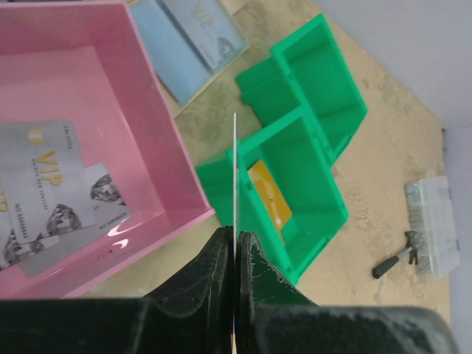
> How long is the thin card seen at (34, 146) from one end to the other?
Looks like 8.5 cm.
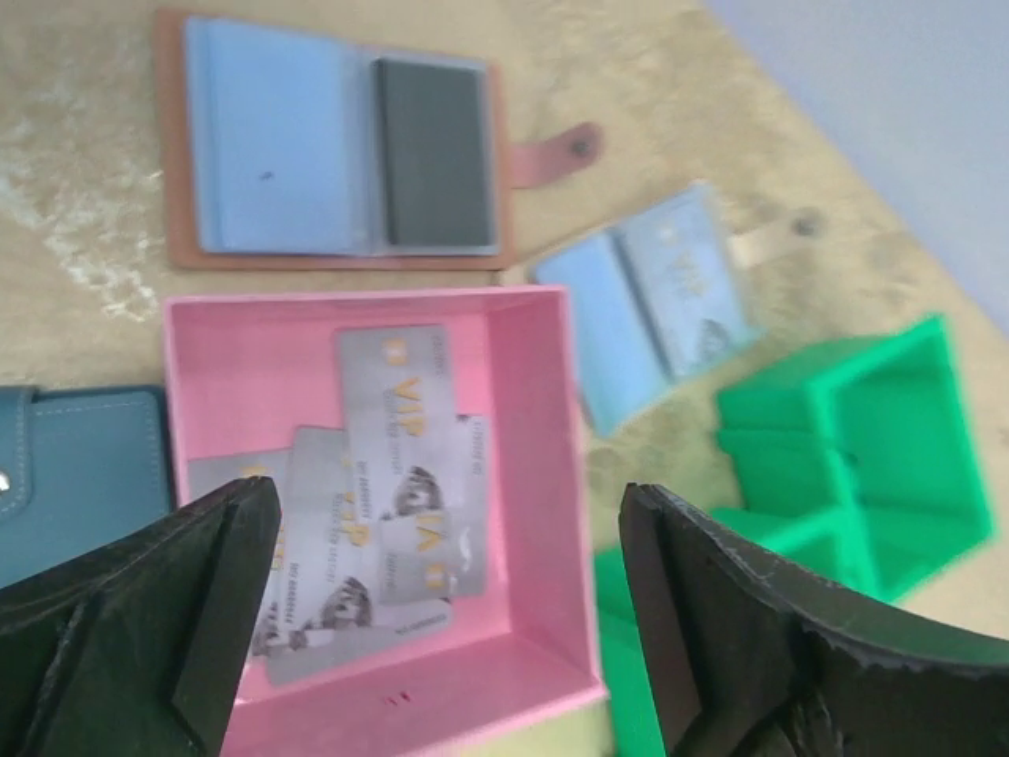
> How long is the silver VIP card seen at (396, 371) from one end to the other?
Looks like 8.5 cm.
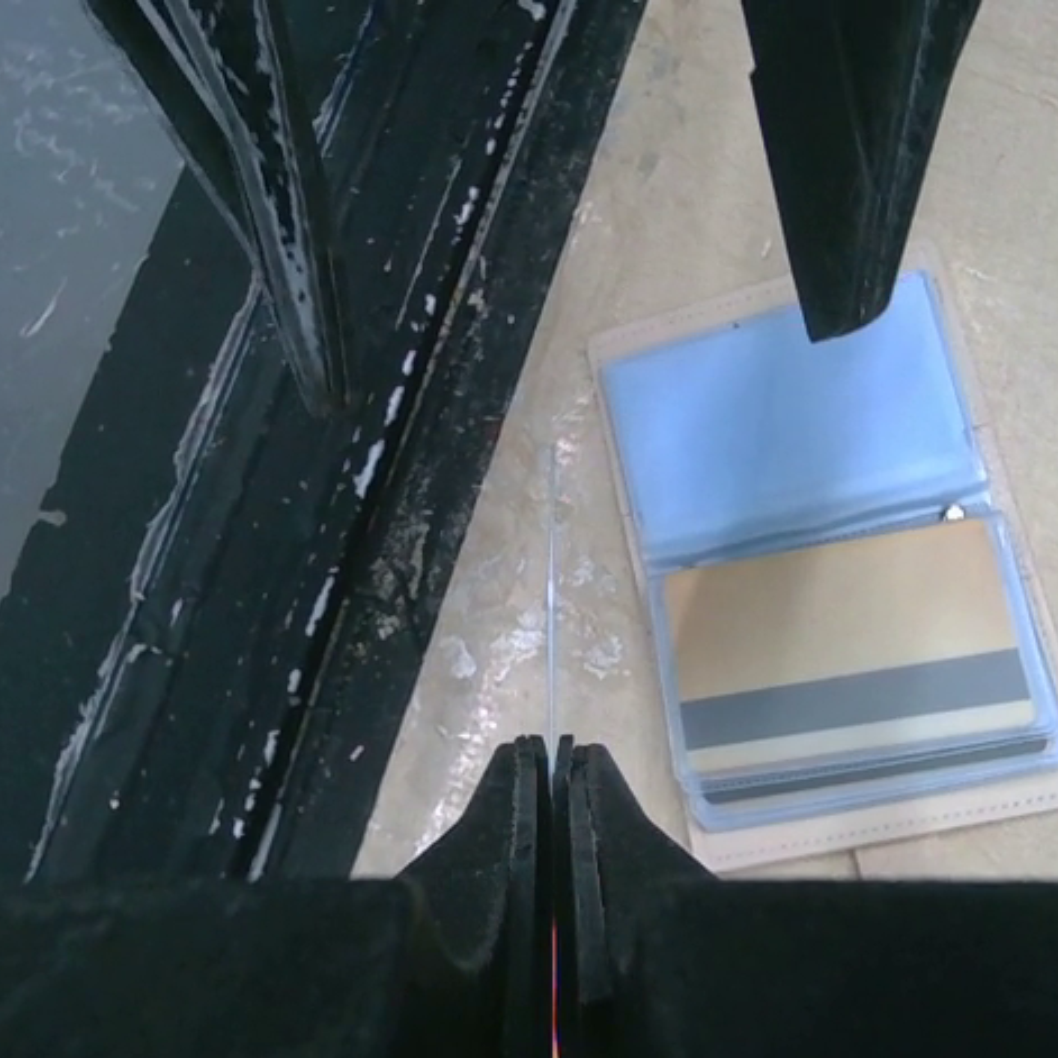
> How long is the card holder seen at (865, 695) from one end to the other?
Looks like 15.0 cm.
